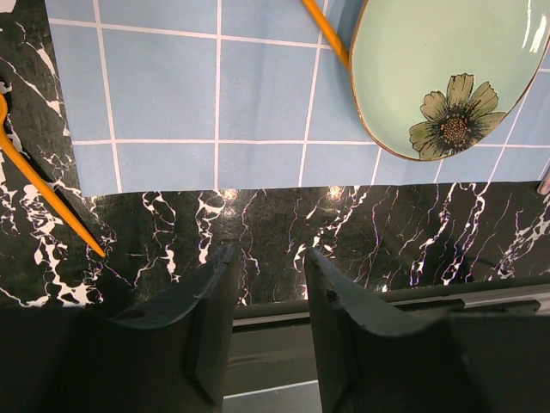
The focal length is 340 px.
the way the blue placemat at column 190, row 94 has to move sideways to be horizontally centred in the shot: right.
Which way the plate at column 442, row 68 moves to reach the blue placemat at column 190, row 94, left or right in the image: left.
